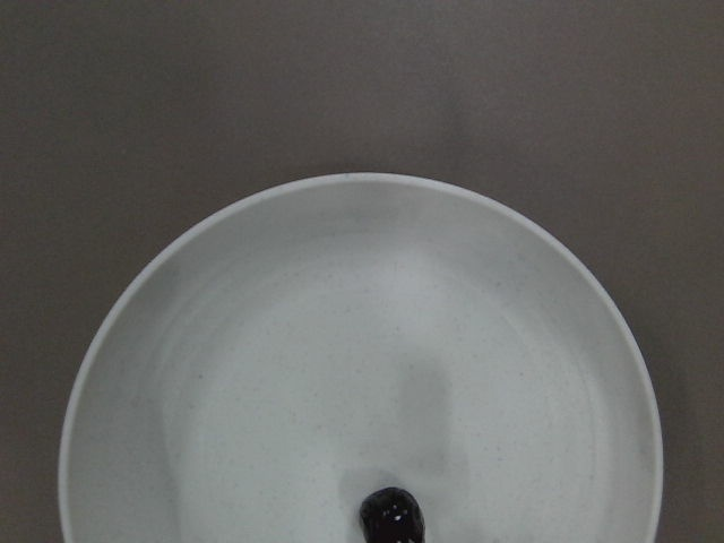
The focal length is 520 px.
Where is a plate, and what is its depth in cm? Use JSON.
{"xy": [353, 334], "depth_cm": 19.0}
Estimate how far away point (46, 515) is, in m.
0.186
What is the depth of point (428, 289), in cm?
19.1
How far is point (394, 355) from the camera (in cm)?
19.1
